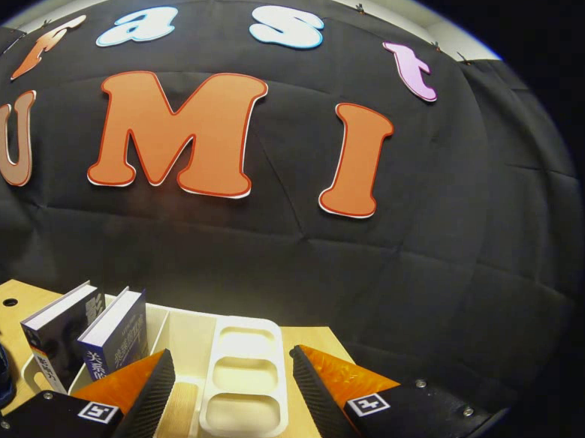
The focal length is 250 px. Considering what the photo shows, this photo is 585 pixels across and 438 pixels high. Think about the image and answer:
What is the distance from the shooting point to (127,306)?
0.770ft

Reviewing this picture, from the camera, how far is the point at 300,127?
49.9 cm

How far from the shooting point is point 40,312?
0.141 m

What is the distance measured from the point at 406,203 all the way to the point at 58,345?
80.2cm

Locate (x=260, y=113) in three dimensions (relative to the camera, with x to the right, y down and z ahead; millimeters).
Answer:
(-52, -254, 466)

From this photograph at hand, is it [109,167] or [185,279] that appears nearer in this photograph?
[109,167]

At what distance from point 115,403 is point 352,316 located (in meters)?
0.735

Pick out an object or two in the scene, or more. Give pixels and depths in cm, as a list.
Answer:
- white bookshelf (223, 374): 23.5 cm

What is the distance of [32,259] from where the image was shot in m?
0.372

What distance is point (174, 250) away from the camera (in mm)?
497

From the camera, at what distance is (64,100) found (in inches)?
12.53

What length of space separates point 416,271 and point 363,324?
26.3 cm

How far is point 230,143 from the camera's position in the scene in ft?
1.503

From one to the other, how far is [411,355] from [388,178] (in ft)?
2.844

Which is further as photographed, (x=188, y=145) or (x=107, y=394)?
(x=188, y=145)

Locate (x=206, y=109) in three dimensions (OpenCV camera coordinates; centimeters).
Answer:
(-15.7, -26.0, 42.8)

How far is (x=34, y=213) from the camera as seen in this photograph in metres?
0.358

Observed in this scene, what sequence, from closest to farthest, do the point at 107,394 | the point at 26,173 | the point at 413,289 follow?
the point at 107,394 < the point at 26,173 < the point at 413,289
